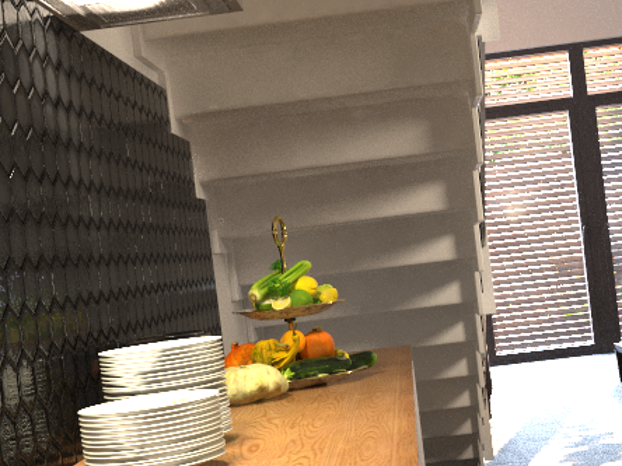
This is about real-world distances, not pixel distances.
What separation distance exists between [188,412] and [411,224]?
8.42ft

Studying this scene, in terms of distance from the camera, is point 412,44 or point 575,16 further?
point 575,16

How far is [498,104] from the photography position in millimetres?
11682

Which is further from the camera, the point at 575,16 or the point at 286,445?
the point at 575,16

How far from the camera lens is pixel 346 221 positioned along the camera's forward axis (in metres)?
4.12

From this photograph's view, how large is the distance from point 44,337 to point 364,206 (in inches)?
84.5

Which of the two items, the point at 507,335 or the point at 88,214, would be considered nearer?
the point at 88,214

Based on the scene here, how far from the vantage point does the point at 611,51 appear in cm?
1161

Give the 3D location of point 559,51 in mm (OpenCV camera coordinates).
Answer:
(2315, -1691, 11572)

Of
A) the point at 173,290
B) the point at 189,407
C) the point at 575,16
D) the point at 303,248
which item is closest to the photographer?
the point at 189,407

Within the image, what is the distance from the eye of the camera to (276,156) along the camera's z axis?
3837 mm

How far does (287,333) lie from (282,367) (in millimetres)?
87

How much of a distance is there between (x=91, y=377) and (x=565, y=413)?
20.0 feet

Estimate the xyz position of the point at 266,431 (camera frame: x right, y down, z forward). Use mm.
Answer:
(-81, 366, 2272)

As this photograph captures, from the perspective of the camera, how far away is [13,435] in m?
1.85

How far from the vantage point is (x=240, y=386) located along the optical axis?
2728mm

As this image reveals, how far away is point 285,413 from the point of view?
252 centimetres

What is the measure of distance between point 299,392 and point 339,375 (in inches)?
5.1

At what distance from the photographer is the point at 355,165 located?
3.93m

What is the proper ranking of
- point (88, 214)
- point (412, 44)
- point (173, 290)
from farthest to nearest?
point (412, 44), point (173, 290), point (88, 214)

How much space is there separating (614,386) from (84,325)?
725 cm

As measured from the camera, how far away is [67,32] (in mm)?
2502

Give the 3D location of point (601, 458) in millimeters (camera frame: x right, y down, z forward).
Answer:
(1497, 1161, 6280)
